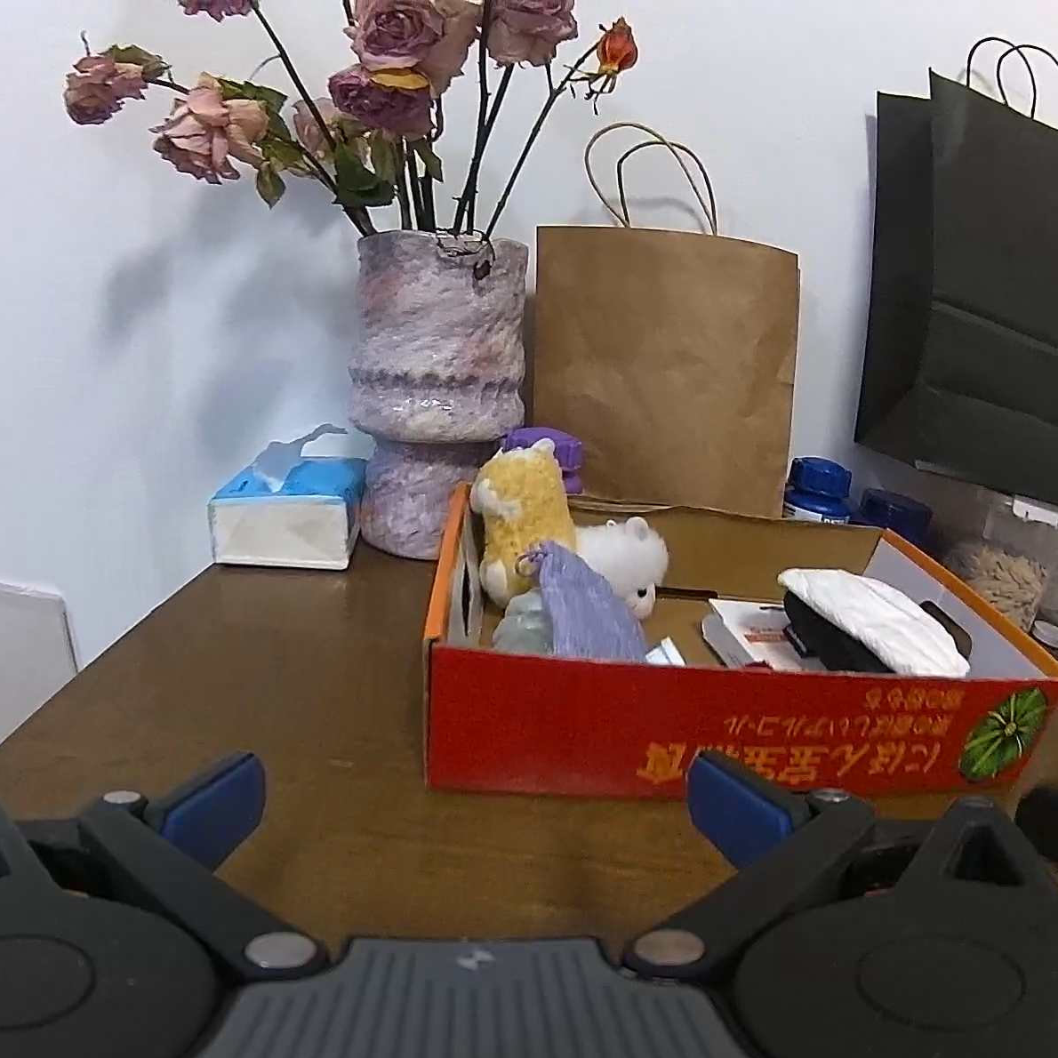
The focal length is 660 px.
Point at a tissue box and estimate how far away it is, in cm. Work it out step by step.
Position in the image: (301, 524)
Endpoints: (283, 565), (287, 475)
Apparent size = sqrt((287 - 283)^2 + (565 - 475)^2) = 90 px
Real size: about 6.6 cm
Depth = focal length * real size / apparent size = 660 * 6.6 / 90 = 48.4 cm
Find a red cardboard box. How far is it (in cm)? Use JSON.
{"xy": [524, 724], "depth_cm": 24.6}
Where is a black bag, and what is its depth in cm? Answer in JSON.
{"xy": [1013, 318], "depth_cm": 34.0}
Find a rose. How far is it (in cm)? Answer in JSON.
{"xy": [524, 34], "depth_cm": 27.7}
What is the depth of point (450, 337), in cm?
41.4
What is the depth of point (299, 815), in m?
0.246
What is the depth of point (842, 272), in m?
0.449
